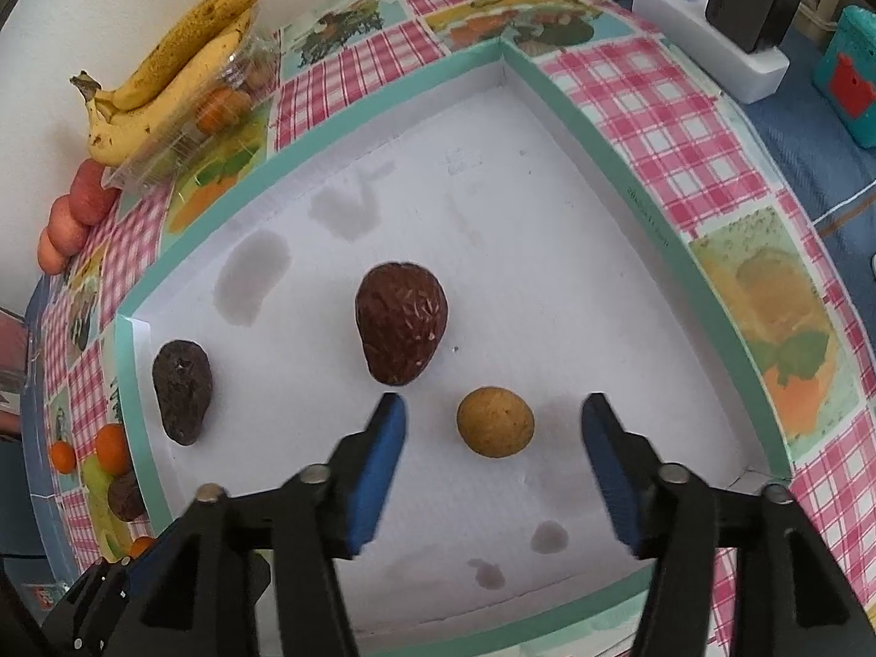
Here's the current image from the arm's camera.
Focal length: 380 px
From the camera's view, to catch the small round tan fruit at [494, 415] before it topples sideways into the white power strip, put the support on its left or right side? right
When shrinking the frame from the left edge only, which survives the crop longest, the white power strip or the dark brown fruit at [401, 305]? the white power strip
